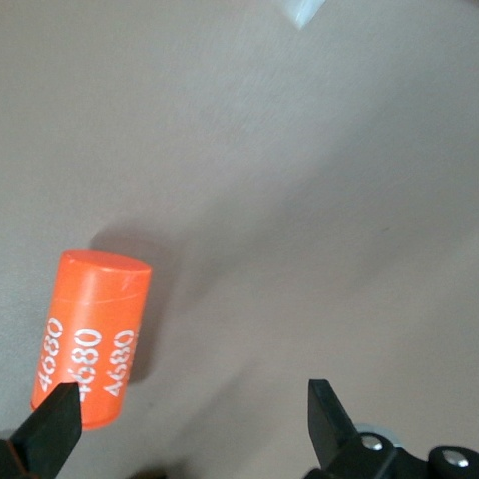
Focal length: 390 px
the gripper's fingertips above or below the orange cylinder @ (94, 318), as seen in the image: below
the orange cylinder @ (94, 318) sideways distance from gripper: left 1.9 inches
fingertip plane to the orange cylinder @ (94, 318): 0.8 inches
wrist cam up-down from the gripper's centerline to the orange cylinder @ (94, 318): up 1.0 inches
